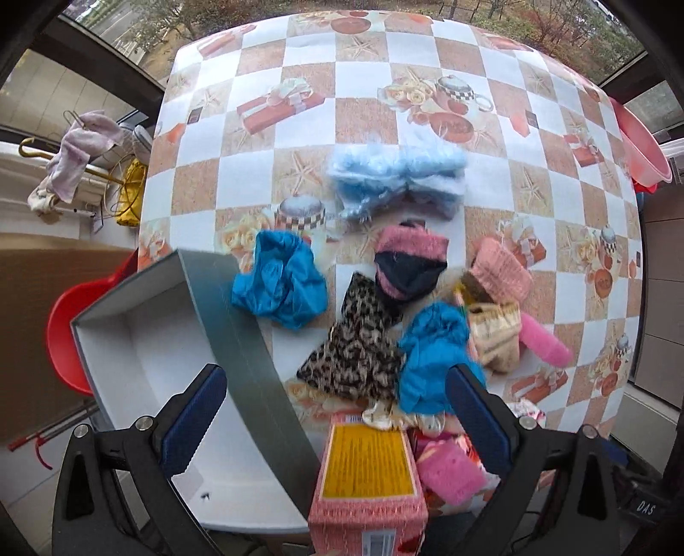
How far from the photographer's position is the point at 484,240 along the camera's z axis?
223 mm

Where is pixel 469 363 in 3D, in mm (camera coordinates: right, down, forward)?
(99, 53, 171)

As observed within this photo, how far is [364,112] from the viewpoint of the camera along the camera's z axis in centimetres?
23.5

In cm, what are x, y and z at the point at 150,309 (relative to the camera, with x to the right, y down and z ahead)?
(-23.4, 2.3, 27.3)

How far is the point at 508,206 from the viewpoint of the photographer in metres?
0.230

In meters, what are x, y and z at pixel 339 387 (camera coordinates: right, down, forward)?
(0.003, 0.076, 0.199)

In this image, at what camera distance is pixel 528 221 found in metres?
0.229

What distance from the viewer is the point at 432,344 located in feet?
0.627

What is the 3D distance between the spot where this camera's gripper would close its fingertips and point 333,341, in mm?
98

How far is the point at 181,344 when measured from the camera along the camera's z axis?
10.71 inches

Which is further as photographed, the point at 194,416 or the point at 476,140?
the point at 476,140

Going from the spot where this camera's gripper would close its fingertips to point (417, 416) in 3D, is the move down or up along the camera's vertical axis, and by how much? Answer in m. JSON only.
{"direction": "down", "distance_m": 0.070}

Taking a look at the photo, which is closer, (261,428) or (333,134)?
(261,428)

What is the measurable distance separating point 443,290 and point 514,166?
175mm

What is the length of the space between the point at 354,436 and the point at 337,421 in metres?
0.034

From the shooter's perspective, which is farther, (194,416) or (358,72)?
(358,72)

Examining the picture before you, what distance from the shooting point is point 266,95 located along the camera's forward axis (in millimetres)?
239

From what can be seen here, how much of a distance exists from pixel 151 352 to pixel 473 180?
0.437 m

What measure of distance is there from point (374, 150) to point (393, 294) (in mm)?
149

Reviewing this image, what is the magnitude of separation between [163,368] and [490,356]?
36.7 cm

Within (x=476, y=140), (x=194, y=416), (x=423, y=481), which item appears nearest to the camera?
(x=194, y=416)

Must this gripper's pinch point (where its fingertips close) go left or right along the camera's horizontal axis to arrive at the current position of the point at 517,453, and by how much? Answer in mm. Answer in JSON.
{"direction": "right", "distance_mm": 54}

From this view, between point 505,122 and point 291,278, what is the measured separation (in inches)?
12.26

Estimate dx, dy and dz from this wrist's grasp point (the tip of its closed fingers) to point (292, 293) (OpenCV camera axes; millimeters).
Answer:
(-35, -33, 85)

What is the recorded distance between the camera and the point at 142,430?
58 mm

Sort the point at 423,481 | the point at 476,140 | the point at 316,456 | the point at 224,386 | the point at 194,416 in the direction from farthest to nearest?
the point at 316,456 → the point at 476,140 → the point at 423,481 → the point at 224,386 → the point at 194,416

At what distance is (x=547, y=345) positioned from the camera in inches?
6.76
